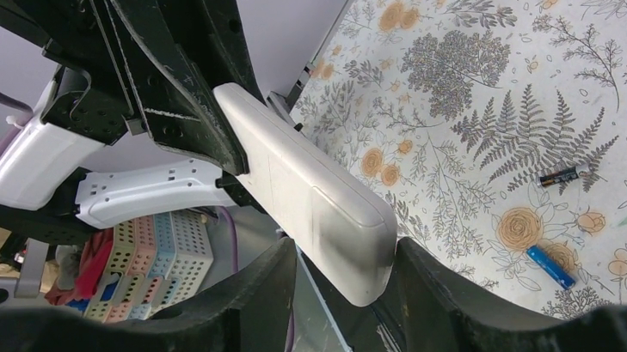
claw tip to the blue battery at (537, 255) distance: 8.8 in
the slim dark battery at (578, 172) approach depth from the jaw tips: 5.2 in
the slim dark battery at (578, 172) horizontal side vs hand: right
